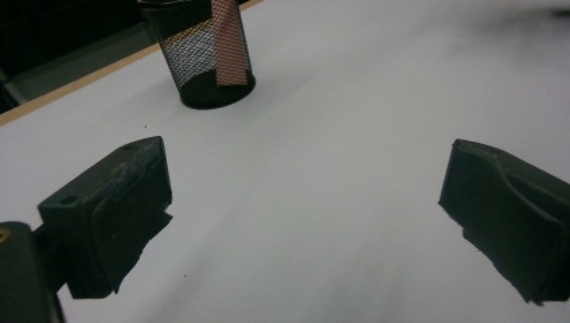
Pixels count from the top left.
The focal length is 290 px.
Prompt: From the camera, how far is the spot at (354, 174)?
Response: ~20.2 centimeters.

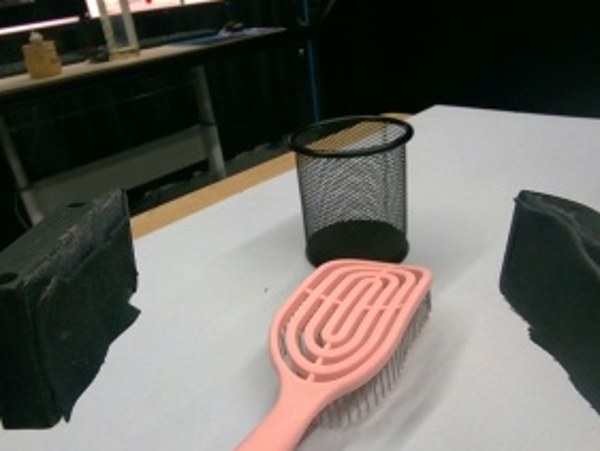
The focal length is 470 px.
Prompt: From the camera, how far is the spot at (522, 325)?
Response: ~28.4 centimeters.

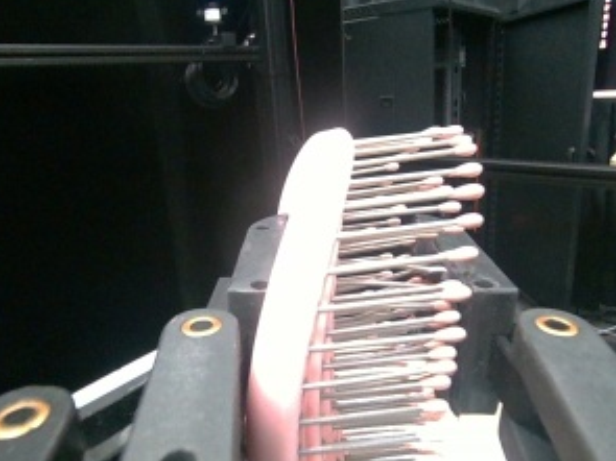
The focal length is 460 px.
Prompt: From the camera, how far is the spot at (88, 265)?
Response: ~111.8 centimeters.

